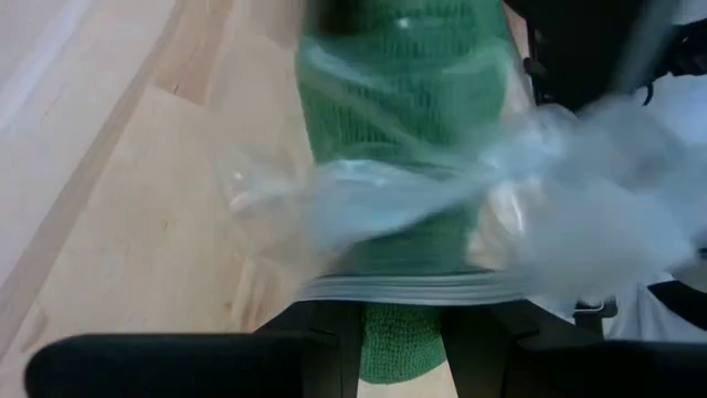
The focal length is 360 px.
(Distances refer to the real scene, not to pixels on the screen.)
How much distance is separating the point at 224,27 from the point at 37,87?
126mm

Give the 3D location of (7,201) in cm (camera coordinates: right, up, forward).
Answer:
(-16.8, 0.1, 17.0)

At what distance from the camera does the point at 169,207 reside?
20.8 cm

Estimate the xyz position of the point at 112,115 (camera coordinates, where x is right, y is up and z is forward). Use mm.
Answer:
(-142, 51, 206)

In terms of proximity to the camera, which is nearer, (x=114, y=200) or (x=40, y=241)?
(x=40, y=241)

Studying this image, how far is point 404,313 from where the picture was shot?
0.085m

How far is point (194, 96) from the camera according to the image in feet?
0.777

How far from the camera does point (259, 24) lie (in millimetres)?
283

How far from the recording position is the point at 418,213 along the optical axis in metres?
0.076

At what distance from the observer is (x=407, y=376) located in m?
0.094

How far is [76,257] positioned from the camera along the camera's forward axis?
178 mm

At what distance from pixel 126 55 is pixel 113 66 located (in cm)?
1.2

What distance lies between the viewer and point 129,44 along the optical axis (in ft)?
0.734

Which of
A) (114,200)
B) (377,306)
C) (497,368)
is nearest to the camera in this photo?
(497,368)

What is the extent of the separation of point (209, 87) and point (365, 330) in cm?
21.8

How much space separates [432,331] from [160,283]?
0.164 m

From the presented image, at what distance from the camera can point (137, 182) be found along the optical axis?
0.203 m

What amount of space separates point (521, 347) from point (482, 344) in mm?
14

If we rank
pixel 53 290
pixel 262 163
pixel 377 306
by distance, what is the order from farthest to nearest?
pixel 262 163 → pixel 53 290 → pixel 377 306

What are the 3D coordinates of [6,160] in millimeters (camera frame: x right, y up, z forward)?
(-173, 21, 175)

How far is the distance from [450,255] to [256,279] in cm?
17.0

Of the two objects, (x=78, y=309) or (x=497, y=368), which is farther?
(x=78, y=309)

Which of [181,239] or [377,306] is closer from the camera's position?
[377,306]
